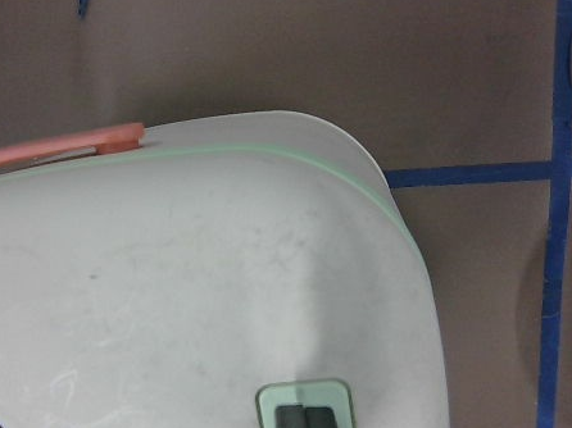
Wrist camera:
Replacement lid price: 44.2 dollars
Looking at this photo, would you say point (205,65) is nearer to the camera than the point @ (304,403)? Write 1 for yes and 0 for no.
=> 0
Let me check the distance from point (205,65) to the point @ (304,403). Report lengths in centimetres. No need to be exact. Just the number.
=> 21
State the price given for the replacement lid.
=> The replacement lid is priced at 44.2 dollars.
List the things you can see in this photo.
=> I can see a large pale rounded object with a green edge line and a small dark-centred fitting, an orange-red handle-like piece, blue tape lines and a brown surface.
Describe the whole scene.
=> A large, pale, rounded object with a thin light green line along its edge fills the lower left of the view, and a pale green square fitting with a dark centre sits near the bottom. An orange-red piece sticks in from the left edge. Behind it is a brownish surface marked with strips of blue tape.
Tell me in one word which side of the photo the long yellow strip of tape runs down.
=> Right, though the tape is blue, not yellow.
